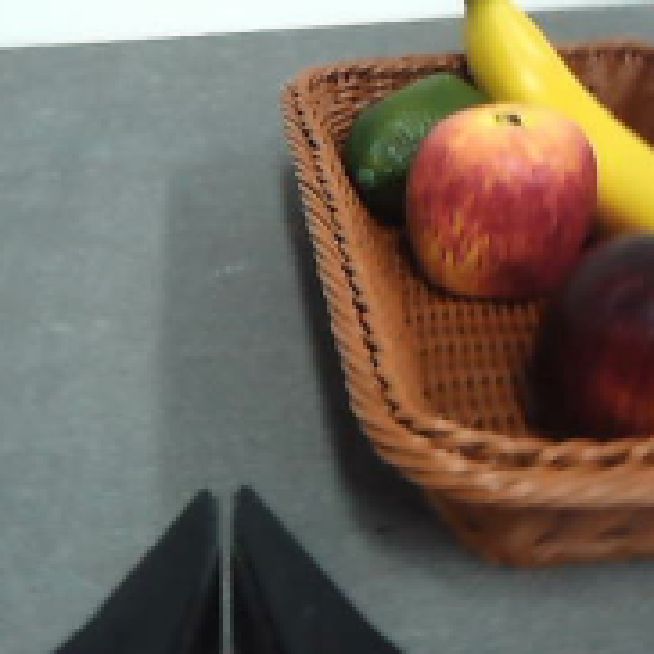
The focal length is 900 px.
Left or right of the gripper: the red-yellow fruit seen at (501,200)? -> right
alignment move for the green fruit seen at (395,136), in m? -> right: 0.070m and up: 0.001m
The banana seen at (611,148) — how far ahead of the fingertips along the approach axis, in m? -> approximately 0.259m
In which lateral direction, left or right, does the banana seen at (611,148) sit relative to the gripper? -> right
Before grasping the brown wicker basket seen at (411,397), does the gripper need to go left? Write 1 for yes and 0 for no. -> 0
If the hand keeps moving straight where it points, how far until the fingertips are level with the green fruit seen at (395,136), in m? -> approximately 0.275m
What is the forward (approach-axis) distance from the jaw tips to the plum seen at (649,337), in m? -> approximately 0.123m
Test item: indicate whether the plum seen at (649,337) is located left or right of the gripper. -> right
